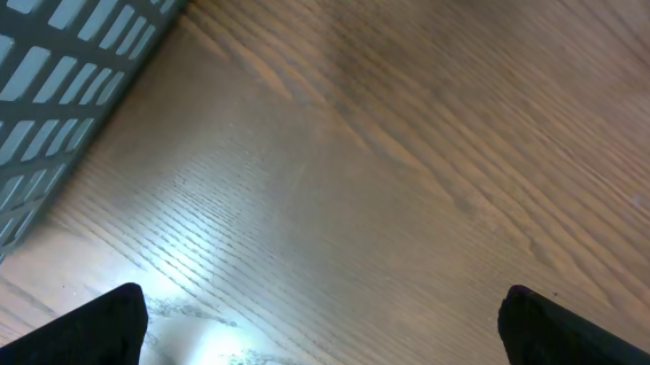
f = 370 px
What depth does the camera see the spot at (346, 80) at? 11.8 in
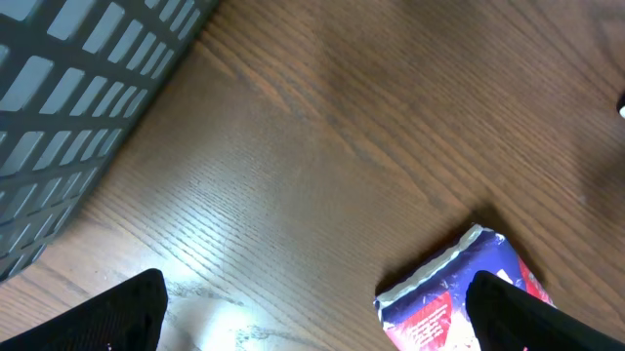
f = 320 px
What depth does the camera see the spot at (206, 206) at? 11.8 in
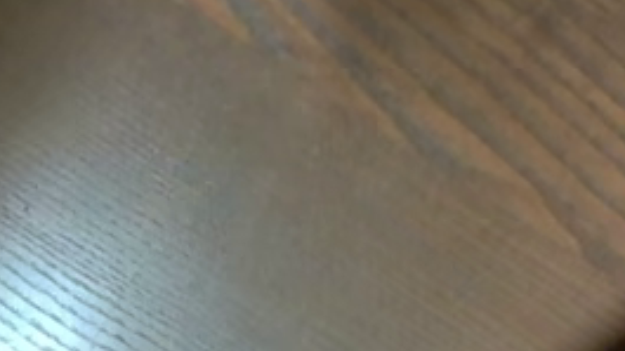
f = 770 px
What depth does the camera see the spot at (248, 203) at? 12.0 in
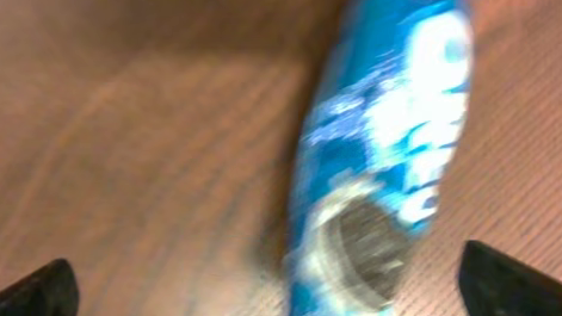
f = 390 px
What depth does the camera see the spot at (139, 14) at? 7.1 in
